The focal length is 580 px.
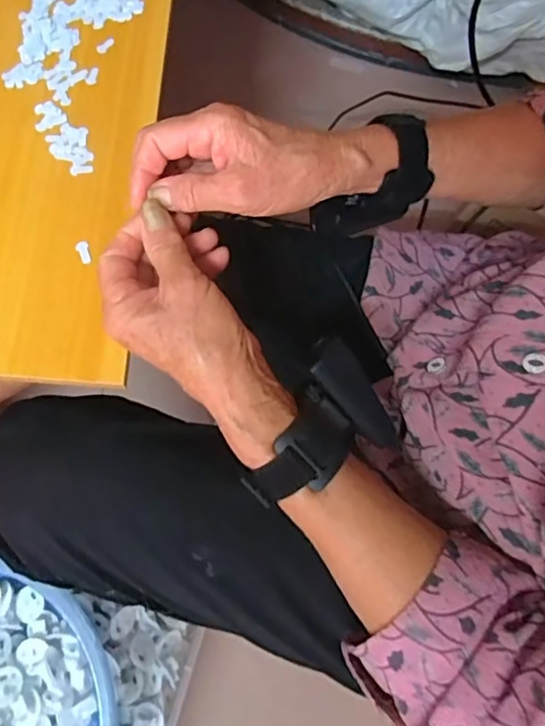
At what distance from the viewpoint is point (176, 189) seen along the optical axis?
33.1 cm

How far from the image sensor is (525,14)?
2.875 feet

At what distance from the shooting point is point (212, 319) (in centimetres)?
31.2

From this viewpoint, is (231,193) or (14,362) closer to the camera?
(231,193)

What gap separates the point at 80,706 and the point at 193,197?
502mm

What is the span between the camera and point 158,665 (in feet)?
2.16

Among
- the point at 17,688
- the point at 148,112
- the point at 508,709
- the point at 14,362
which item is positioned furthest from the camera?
the point at 17,688

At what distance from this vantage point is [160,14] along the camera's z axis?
1.421 ft

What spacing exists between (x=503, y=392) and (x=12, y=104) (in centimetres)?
39.3

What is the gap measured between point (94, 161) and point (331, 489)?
0.28 m

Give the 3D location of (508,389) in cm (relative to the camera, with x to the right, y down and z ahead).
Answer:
(12.7, 1.1, 34.2)

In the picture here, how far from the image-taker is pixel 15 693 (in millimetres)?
577

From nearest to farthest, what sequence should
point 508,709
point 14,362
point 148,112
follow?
point 508,709
point 14,362
point 148,112

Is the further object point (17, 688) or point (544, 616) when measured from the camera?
point (17, 688)

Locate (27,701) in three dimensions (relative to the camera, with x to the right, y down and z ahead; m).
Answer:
(-0.236, 0.314, 0.579)

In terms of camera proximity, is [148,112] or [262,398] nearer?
[262,398]

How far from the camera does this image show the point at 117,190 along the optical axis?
1.288ft

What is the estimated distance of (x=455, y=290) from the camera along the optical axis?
0.44 metres

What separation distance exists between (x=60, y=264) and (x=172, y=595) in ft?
0.78

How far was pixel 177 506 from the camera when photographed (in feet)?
1.27

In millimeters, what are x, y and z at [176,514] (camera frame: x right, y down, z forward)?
(-64, 94, 385)

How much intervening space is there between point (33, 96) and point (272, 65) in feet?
4.32
